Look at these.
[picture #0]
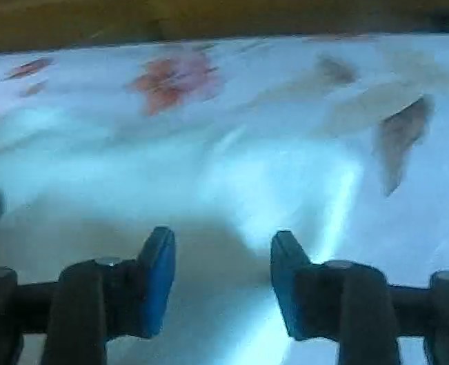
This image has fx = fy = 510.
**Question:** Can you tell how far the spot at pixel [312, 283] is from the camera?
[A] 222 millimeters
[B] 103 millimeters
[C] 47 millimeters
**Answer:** [B]

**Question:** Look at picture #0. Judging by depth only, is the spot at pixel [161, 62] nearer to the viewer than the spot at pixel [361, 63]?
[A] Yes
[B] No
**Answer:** [B]

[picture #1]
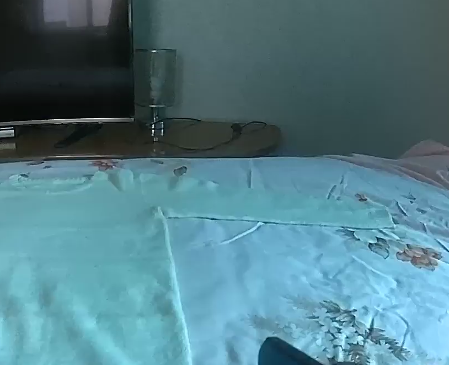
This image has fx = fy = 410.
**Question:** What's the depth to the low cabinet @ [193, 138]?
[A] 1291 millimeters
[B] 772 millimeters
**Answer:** [A]

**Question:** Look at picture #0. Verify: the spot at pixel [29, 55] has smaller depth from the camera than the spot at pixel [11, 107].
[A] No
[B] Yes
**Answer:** [A]

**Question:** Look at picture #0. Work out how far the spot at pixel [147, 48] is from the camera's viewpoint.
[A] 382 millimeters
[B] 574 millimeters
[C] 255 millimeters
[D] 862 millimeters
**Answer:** [A]

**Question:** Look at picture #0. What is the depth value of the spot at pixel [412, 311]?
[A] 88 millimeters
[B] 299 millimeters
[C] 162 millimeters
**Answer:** [A]

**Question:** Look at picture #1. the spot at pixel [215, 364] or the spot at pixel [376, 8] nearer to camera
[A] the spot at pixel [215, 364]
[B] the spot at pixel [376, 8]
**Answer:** [A]

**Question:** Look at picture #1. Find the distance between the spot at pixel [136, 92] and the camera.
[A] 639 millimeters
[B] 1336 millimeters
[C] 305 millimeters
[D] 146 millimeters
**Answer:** [B]

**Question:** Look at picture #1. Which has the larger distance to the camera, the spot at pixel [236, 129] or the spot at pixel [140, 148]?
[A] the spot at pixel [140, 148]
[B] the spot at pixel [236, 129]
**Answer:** [B]

